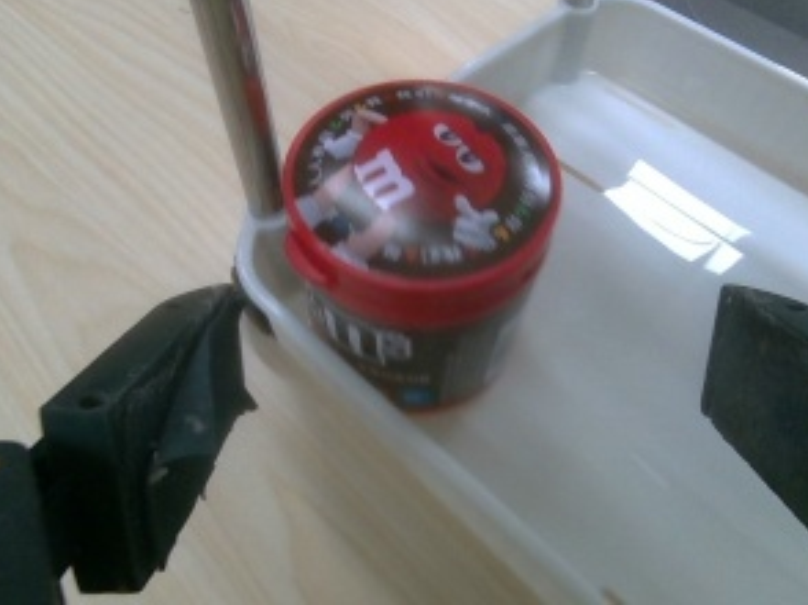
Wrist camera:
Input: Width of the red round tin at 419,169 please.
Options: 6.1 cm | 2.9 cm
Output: 6.1 cm
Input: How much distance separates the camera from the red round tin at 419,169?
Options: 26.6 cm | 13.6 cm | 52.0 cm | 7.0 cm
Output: 13.6 cm
